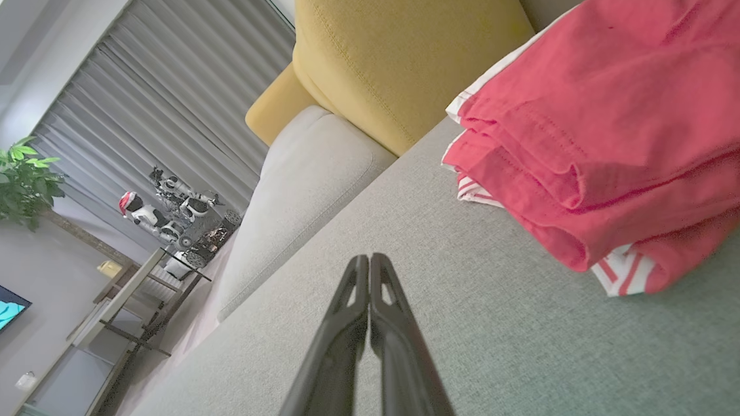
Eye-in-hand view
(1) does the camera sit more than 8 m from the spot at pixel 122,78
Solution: No.
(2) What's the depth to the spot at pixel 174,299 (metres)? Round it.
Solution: 3.1
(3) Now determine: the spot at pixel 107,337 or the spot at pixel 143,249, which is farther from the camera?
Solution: spot at pixel 143,249
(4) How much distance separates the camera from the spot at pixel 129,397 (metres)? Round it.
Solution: 1.9
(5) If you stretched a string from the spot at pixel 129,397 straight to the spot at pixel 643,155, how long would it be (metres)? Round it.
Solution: 2.8
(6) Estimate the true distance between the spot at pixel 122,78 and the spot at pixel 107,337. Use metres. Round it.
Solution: 2.5
